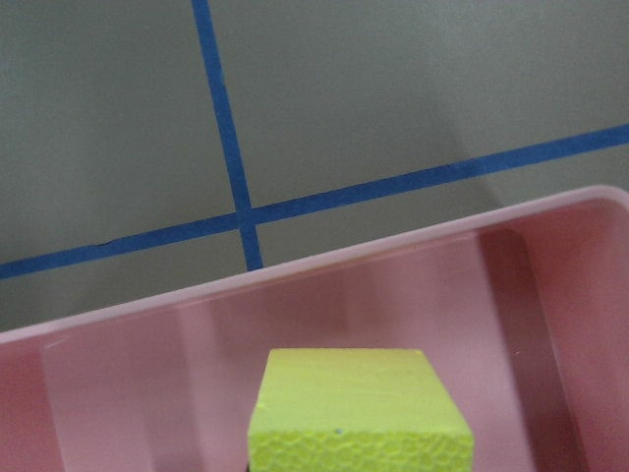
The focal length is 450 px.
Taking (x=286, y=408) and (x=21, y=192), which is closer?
(x=286, y=408)

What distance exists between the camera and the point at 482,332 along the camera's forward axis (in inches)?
9.59

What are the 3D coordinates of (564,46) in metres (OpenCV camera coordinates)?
(0.133, -0.100, 0.240)

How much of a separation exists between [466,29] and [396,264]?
0.442 feet

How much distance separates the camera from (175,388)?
273 millimetres

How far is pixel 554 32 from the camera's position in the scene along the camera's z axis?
0.241 metres

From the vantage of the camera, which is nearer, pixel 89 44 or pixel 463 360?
pixel 463 360

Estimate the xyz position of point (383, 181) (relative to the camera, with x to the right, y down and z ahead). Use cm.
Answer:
(3.9, -3.0, 25.7)

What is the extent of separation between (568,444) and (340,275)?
0.488 ft

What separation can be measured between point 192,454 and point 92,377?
0.079 m

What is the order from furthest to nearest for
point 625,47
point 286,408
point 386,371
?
point 625,47, point 386,371, point 286,408

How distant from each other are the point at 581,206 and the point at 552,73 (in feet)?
0.395

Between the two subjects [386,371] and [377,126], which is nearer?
[386,371]

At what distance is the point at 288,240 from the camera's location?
10.45 inches

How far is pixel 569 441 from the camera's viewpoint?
237mm

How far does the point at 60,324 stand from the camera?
0.573ft

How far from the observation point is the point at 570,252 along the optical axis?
196 millimetres

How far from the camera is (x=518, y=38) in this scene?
0.801ft

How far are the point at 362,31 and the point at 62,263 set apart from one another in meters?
0.233

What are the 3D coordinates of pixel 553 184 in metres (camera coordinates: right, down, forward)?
(0.127, -0.027, 0.242)

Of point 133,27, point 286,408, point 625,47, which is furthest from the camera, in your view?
point 133,27

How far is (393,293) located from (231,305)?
0.311 ft

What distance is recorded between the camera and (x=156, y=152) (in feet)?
0.916
